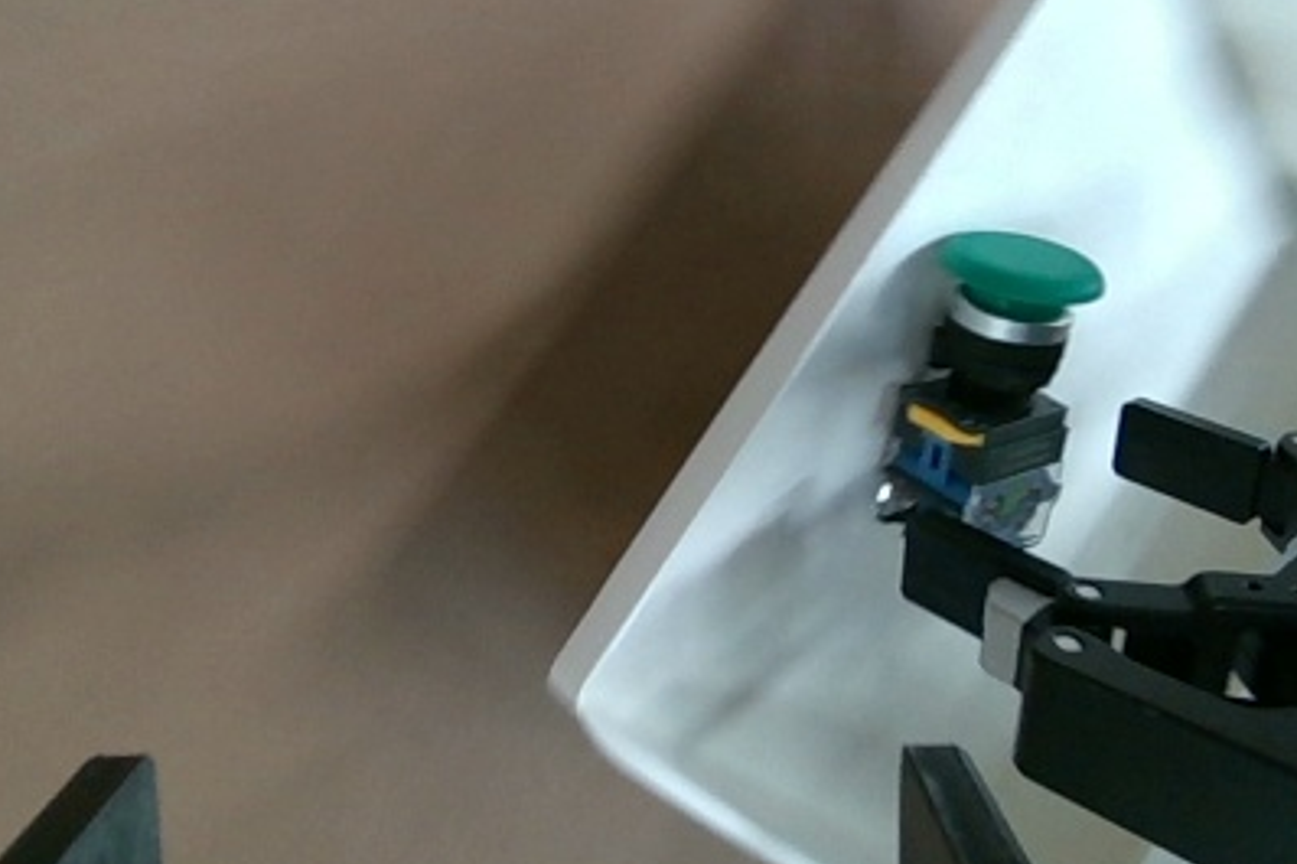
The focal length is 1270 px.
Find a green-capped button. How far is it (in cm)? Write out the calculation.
Pixel: (1031, 278)
Edges: (953, 277), (1099, 277)
Size in the image = 1099 - 953 = 146 px
Real size ~ 3.3 cm
Depth = focal length * real size / size in the image = 1270 * 3.3 / 146 = 28.7 cm
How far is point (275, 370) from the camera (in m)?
0.298
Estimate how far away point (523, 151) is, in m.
0.319
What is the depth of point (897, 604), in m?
0.352
